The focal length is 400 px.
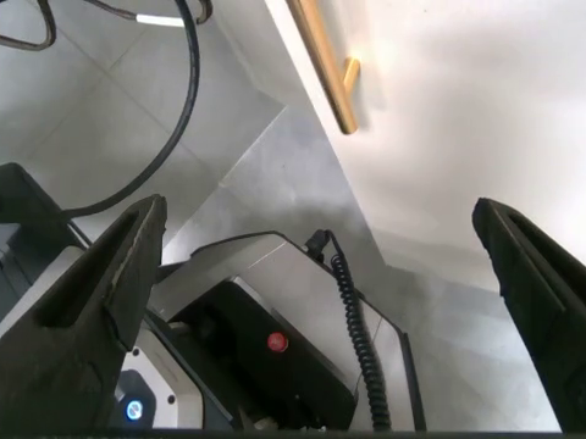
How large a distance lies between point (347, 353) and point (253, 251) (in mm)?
250

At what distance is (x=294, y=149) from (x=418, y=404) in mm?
568

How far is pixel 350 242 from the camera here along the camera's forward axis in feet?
2.66

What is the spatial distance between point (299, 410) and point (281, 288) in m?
0.21

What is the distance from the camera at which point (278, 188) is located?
35.69 inches

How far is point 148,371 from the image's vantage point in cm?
51.5

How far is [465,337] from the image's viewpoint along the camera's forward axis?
691mm

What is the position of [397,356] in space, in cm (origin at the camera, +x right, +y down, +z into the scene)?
(17.1, 22.6, 65.6)

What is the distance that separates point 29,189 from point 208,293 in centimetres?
35.5

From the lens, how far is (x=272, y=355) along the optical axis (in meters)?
0.71

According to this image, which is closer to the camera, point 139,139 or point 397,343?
point 397,343

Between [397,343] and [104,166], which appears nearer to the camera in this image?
[397,343]

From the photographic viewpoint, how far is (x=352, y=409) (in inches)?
25.74

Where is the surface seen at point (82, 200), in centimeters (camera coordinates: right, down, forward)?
(-47.4, -4.3, 89.4)

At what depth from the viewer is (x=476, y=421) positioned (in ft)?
2.16

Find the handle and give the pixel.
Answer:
(324,61)

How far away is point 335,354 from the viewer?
685mm
